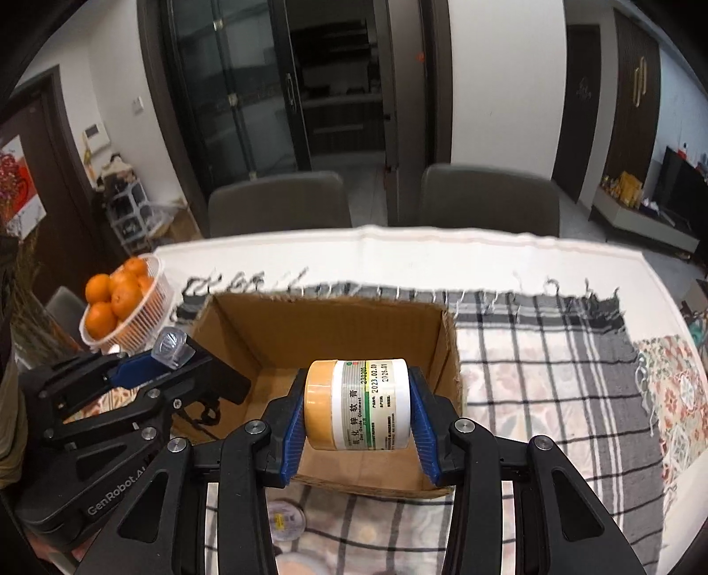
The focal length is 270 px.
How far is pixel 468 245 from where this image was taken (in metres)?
0.506

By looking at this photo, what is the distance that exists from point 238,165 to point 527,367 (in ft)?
5.513

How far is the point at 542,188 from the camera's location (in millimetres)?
507

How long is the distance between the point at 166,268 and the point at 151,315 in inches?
8.80

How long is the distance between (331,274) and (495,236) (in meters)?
0.353

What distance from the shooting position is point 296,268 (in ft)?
1.655

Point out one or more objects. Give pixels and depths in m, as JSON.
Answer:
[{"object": "ointment jar", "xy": [358, 408], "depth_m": 0.093}, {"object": "checked cloth", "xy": [552, 363], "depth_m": 0.315}]

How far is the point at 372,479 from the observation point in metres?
0.252

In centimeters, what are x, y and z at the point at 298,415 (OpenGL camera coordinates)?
(-2.0, -3.7, -8.4)

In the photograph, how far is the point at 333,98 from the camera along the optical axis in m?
2.410

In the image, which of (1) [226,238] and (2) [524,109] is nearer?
(1) [226,238]

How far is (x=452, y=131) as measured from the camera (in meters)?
1.032

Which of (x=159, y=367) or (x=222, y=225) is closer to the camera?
(x=159, y=367)

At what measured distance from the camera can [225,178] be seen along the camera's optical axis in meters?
1.428

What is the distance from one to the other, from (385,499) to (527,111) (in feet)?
4.906

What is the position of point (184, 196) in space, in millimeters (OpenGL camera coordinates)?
(-1108, 692, -1380)

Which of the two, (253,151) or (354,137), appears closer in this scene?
(253,151)

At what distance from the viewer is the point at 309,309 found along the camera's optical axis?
0.240m
